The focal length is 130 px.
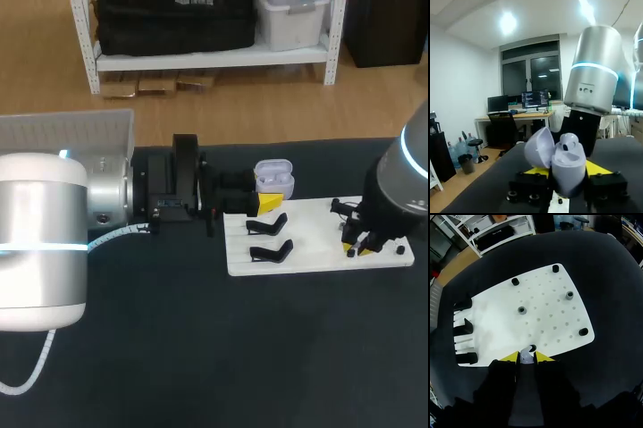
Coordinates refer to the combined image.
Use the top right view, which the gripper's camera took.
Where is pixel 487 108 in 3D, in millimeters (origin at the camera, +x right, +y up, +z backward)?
(-1245, -35, -3131)

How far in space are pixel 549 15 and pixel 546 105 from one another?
1.750m

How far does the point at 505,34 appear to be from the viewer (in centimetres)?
255.3

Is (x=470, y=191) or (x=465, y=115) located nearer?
(x=470, y=191)

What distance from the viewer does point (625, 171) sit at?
30.4 cm

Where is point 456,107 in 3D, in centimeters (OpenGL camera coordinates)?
(-160.7, 0.9, -221.2)

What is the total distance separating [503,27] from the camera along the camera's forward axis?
2.238 metres

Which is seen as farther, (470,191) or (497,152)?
(497,152)

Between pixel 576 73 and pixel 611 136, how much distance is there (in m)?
1.071

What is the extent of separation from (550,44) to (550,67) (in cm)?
61.6

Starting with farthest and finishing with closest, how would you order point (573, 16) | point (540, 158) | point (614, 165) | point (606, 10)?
point (573, 16), point (606, 10), point (614, 165), point (540, 158)

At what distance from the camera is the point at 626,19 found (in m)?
1.680

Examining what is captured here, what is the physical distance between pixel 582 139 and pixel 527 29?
286.2 cm

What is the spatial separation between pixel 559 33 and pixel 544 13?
38.22 inches

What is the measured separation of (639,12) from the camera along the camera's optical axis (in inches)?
51.85

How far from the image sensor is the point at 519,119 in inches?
91.23

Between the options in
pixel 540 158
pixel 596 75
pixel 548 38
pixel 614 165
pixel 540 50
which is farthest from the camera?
pixel 540 50

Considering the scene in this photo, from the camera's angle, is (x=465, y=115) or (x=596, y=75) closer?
(x=596, y=75)

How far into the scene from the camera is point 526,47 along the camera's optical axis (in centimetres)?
317.6

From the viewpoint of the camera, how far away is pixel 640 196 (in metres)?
0.177

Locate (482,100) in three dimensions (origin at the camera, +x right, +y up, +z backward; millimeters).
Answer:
(-1325, 143, -2987)

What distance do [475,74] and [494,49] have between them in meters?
1.074

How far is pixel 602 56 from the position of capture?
0.197 m
